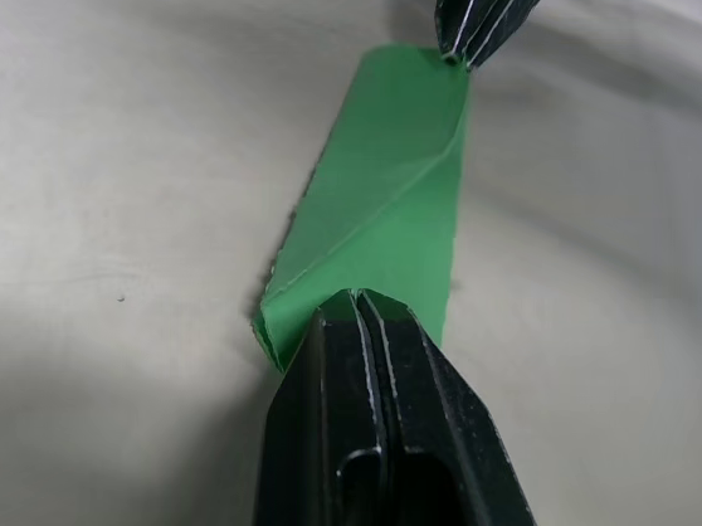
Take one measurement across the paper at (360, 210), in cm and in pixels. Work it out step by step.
Physical size ≈ 4.0 cm
Edges: (298, 203), (455, 221)
Size in the image = √((455 - 298)² + (221 - 203)²) = 158 px
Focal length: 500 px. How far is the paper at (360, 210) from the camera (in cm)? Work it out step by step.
Distance from the camera = focal length · physical size / size in the image = 500 · 4.0 / 158 = 12.7 cm
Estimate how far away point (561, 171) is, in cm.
14.8
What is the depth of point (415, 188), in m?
0.12
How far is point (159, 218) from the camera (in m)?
0.10
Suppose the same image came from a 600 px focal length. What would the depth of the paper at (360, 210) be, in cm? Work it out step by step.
Distance from the camera = focal length · physical size / size in the image = 600 · 4.0 / 158 = 15.2 cm
